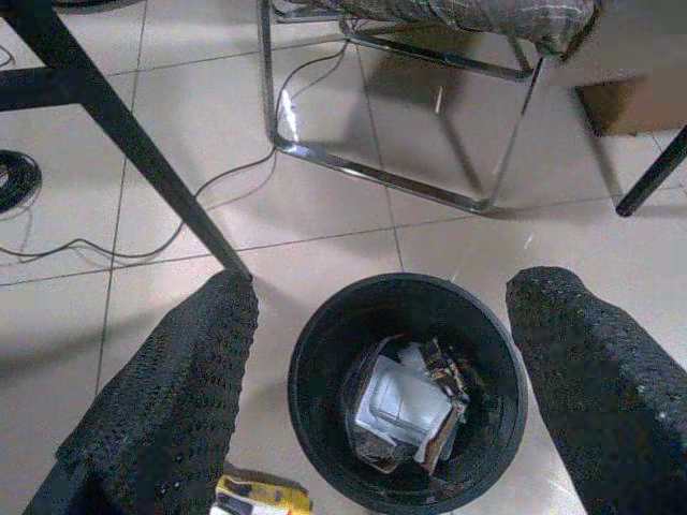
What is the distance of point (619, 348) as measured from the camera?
6.7cm

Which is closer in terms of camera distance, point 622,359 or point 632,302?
point 622,359

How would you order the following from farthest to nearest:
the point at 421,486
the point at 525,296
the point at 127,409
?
the point at 421,486
the point at 525,296
the point at 127,409

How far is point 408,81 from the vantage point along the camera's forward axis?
98.4 centimetres

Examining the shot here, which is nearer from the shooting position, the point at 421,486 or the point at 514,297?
the point at 514,297

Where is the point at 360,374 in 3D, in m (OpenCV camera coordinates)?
(0.017, 0.177, 0.652)

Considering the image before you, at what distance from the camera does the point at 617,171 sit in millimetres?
862

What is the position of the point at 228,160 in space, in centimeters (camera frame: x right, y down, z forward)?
(-25.4, -20.1, 92.5)

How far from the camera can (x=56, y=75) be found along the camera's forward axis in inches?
13.68

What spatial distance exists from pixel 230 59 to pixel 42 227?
55.5 cm

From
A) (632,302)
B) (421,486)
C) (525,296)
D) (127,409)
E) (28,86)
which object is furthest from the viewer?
(632,302)

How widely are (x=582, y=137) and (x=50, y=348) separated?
110.2cm

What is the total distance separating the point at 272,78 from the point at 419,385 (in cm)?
57.3

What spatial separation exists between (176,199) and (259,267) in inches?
12.24

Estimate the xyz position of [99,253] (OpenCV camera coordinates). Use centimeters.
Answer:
(-48.8, -0.3, 85.5)

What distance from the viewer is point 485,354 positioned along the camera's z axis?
1.789 ft

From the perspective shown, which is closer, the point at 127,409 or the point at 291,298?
the point at 127,409

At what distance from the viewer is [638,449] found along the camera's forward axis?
0.061 m

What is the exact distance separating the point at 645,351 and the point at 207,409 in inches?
2.75

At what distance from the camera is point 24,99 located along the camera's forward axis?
1.179 ft

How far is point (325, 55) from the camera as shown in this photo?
1034 millimetres

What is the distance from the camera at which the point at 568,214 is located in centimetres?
83.7

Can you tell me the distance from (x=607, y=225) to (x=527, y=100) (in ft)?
1.191
